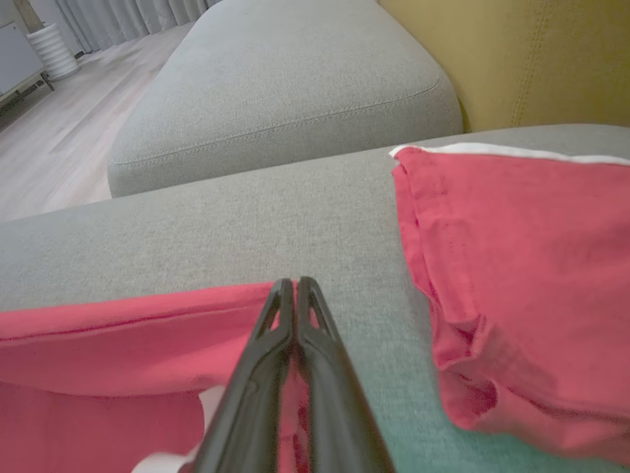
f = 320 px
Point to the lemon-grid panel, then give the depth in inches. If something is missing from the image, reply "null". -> null
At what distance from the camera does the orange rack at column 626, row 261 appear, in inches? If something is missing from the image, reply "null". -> null
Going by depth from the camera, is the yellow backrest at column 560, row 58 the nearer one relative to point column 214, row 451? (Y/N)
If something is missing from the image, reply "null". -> N
